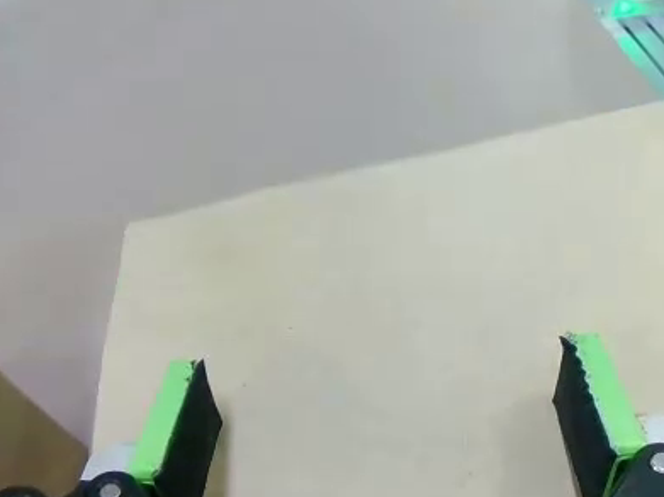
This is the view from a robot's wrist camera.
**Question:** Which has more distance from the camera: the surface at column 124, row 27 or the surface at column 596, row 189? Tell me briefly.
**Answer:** Farther: the surface at column 124, row 27

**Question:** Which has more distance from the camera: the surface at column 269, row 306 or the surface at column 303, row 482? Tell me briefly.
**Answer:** Farther: the surface at column 269, row 306

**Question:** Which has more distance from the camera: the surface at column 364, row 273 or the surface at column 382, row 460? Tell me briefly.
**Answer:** Farther: the surface at column 364, row 273

